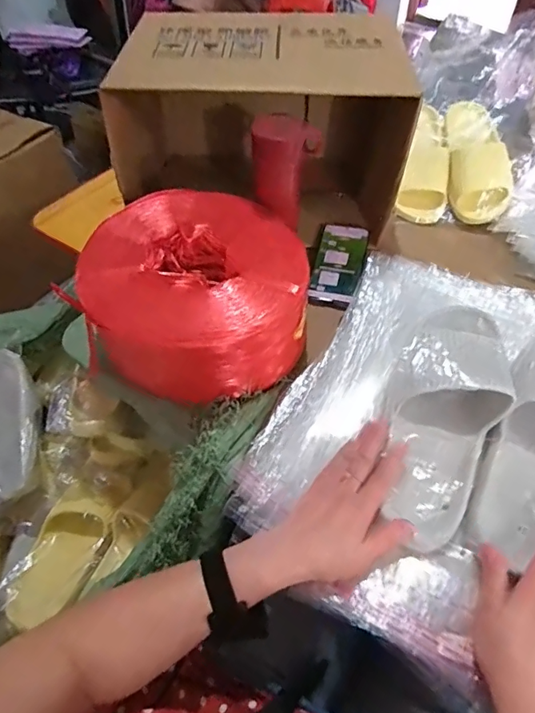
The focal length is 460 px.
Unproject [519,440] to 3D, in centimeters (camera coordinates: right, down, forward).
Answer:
(26.3, 8.8, 47.5)

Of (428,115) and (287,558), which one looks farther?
(428,115)

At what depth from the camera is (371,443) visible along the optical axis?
478mm

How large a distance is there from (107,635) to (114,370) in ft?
1.156

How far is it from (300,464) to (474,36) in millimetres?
1283

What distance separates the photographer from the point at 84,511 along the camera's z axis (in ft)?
2.268

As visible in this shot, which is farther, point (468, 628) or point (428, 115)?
point (428, 115)

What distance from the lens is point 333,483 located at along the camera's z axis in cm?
47.1

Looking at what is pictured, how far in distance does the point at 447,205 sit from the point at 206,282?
0.505 metres

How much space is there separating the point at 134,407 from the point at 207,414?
0.190m

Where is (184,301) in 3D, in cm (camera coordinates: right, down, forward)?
(-9.4, -6.3, 51.9)

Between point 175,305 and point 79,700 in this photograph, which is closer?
point 79,700

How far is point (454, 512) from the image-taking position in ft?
1.471

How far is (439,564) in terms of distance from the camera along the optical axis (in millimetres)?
444

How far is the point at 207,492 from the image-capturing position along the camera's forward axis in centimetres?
52.4

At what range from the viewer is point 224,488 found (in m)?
0.526

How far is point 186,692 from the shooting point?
1.544 ft

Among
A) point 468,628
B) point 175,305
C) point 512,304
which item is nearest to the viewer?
point 468,628

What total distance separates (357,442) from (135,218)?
39.9 cm

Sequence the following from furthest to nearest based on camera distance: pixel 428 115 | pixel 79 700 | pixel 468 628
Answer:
pixel 428 115
pixel 468 628
pixel 79 700

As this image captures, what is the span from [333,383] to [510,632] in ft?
0.953

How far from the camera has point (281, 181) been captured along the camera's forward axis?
0.599 m

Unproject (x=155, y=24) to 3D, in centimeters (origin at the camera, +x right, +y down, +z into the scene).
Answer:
(-17.1, -50.8, 69.7)
